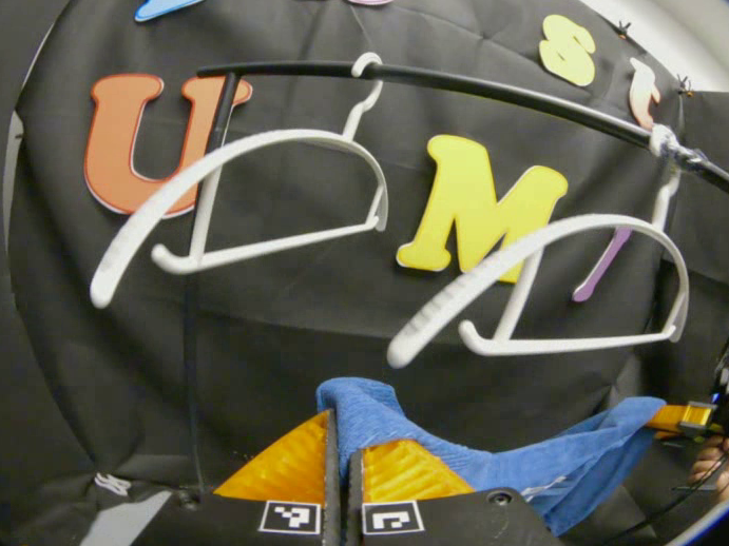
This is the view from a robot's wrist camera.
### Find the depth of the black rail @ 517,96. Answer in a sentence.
The estimated depth of the black rail @ 517,96 from the camera is 0.184 m.

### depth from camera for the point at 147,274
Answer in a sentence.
The range from the camera to the point at 147,274 is 0.505 m.

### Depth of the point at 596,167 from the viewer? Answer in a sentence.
Relative to the camera, the point at 596,167 sits at a depth of 0.604 m.

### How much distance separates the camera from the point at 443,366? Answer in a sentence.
The distance from the camera to the point at 443,366 is 0.718 m.

